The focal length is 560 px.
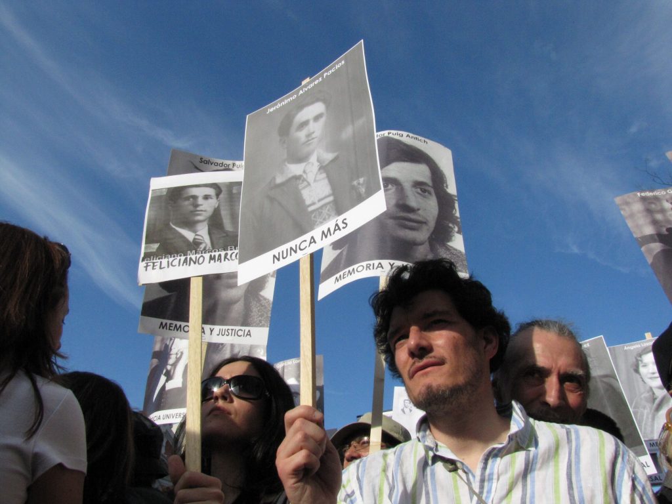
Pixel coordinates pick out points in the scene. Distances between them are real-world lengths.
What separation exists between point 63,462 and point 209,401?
4.47 feet

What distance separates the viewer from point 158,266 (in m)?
3.35

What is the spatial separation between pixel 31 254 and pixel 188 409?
1.16m

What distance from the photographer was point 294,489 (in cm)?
155

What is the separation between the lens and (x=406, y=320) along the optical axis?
7.55 feet

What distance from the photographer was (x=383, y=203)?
2.42 metres

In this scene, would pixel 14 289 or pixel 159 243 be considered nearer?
pixel 14 289

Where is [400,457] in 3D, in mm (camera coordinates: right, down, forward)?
(225, 716, 1938)

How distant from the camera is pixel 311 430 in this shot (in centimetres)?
154

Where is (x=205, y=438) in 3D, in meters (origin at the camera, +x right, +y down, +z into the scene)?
(-0.60, 0.86, 2.59)

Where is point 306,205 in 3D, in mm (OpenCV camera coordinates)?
(-144, -226, 2686)

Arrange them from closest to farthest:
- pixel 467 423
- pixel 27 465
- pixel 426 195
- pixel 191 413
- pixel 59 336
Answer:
pixel 27 465, pixel 59 336, pixel 467 423, pixel 191 413, pixel 426 195

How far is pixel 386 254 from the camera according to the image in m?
3.65

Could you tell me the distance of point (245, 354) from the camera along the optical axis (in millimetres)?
5316

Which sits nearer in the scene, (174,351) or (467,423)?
(467,423)

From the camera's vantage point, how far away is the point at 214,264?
334cm

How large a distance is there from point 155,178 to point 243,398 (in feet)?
6.12

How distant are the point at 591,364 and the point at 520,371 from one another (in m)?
1.80

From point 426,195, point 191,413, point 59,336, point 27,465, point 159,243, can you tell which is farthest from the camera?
point 426,195

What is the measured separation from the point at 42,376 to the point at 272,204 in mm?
1521

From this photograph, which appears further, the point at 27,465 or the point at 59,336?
the point at 59,336

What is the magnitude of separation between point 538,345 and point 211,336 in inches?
102

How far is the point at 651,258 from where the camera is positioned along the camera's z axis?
3656 millimetres
